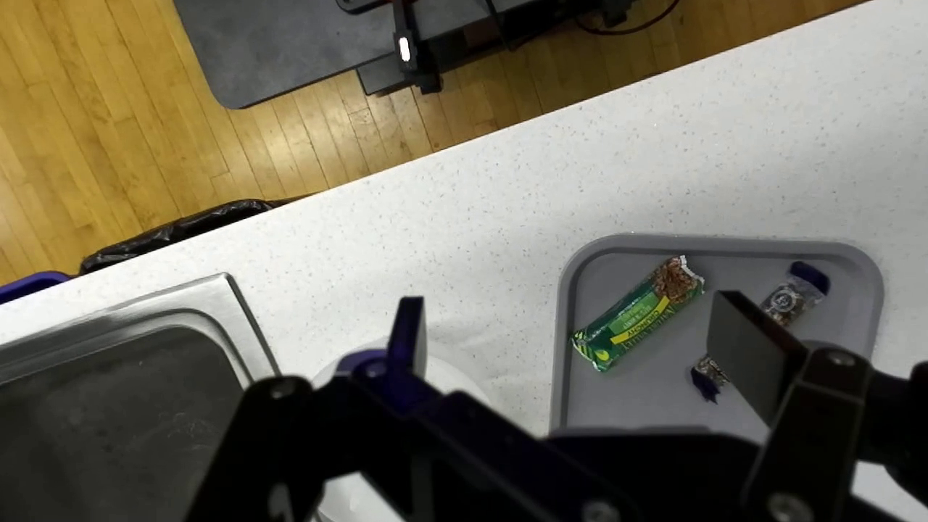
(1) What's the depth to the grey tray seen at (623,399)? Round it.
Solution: 55cm
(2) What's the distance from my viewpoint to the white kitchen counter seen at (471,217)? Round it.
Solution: 52cm
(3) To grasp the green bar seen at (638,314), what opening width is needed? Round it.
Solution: 4cm
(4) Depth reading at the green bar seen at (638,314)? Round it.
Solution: 50cm
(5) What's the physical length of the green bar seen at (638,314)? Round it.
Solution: 13cm
